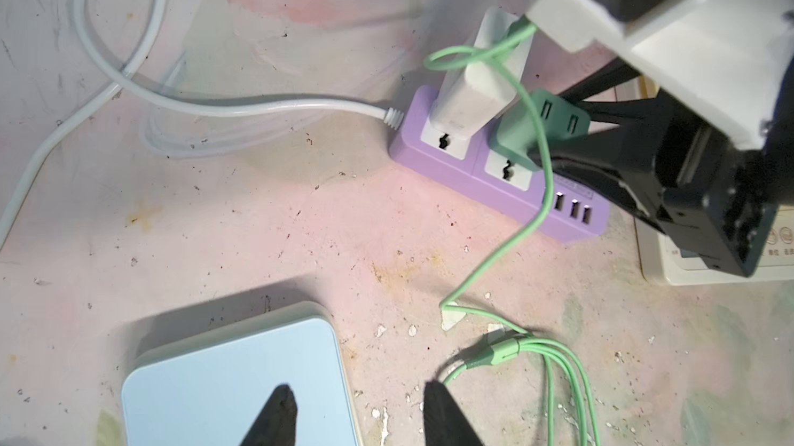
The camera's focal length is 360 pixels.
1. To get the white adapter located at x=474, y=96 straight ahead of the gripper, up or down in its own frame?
To aim directly at the white adapter located at x=474, y=96, the end effector must shift, in its own frame, up.
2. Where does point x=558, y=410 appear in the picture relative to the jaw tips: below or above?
Point x=558, y=410 appears below the jaw tips in the picture.
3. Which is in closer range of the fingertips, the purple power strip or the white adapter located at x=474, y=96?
When the purple power strip and the white adapter located at x=474, y=96 are compared by distance to the fingertips, the closer is the white adapter.
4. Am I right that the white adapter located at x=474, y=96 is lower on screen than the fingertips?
No.
